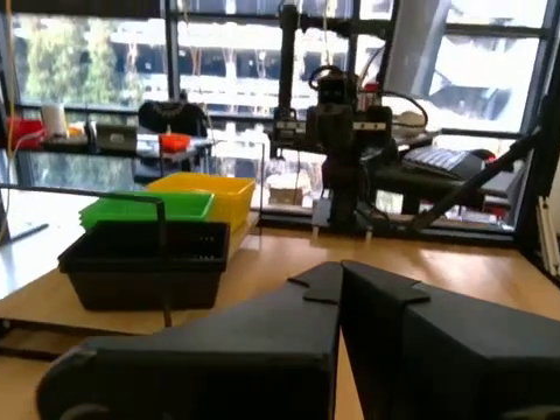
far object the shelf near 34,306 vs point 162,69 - Point 162,69.
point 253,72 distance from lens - 103.0 inches.
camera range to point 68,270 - 16.0 inches.
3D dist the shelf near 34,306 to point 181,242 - 6.9 inches.
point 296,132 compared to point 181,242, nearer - Point 181,242.
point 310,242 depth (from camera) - 28.5 inches.
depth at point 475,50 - 90.0 inches.
